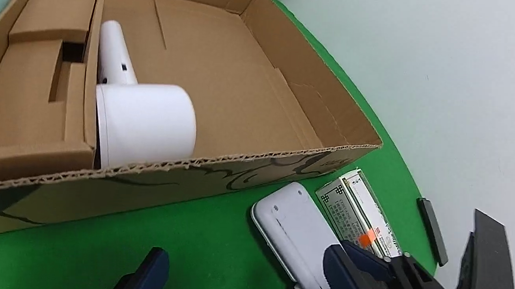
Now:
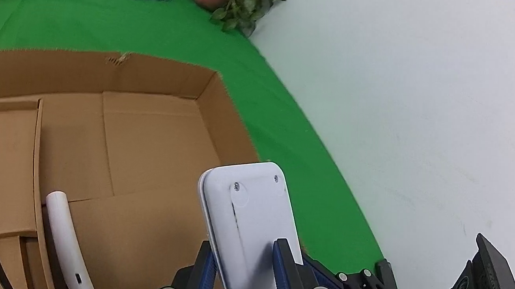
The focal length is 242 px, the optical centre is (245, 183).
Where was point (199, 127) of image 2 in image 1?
[245, 32]
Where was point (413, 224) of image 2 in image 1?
[449, 160]
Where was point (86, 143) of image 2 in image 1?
[140, 18]
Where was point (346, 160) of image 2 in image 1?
[378, 99]
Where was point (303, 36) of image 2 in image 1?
out of view
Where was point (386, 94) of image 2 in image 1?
[411, 38]
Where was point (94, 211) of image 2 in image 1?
[144, 57]
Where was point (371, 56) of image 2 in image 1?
[393, 6]
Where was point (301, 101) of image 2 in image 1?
[331, 49]
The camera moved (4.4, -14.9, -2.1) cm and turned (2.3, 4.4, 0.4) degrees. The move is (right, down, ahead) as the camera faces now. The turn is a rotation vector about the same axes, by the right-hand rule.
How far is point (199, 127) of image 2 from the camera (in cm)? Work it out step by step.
Same point in image 1: (245, 32)
Lens distortion: too large to triangulate
Estimated depth: about 37.7 cm
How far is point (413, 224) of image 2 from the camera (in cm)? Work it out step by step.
Same point in image 1: (449, 160)
Lens distortion: too large to triangulate
Estimated depth: about 51.0 cm
